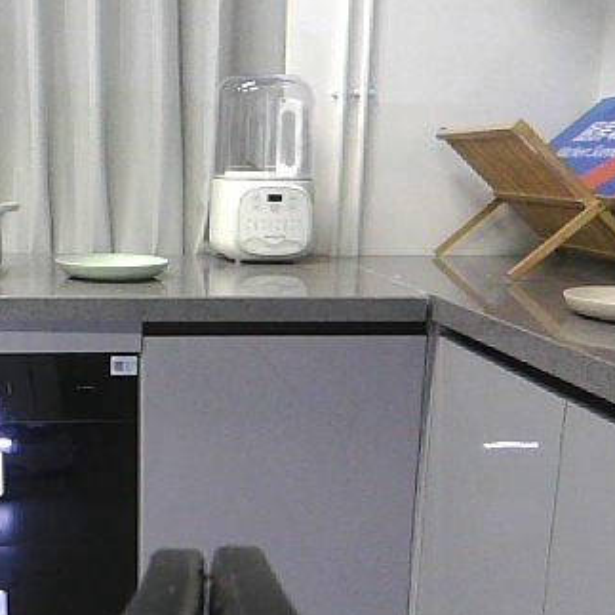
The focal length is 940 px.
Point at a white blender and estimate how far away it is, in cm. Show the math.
Position in the image: (261, 172)
Edge pixels: (260, 77), (260, 259)
Span in the image = 259 - 77 = 182 px
Physical span ≈ 36.6 cm
Distance from the camera = focal length * physical span / span in the image = 940 * 36.6 / 182 = 189.0 cm
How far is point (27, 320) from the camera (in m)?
1.43
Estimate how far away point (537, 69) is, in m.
2.08
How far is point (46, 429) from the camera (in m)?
1.49
